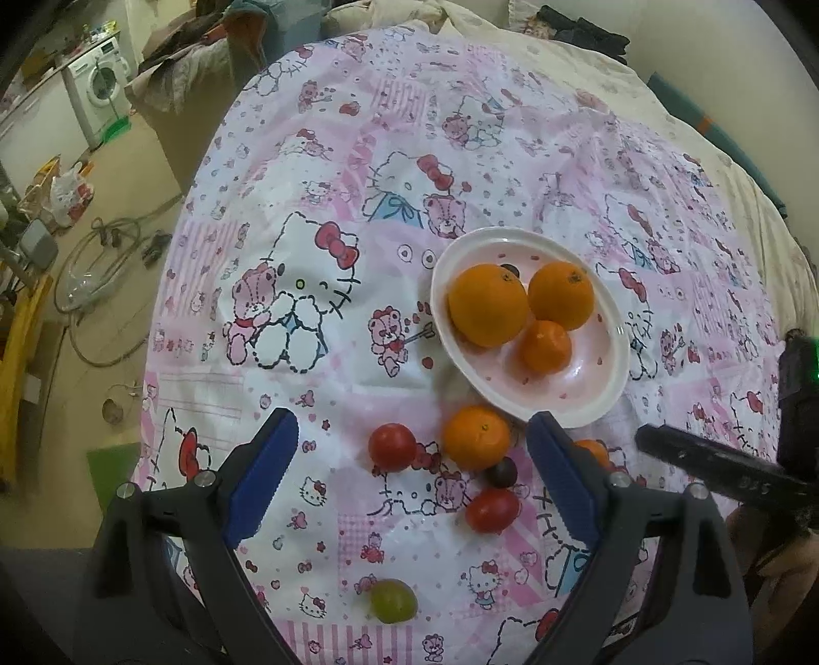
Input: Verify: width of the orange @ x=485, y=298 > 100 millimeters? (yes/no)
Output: No.
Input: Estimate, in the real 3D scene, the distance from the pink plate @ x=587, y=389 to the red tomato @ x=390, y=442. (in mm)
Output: 174
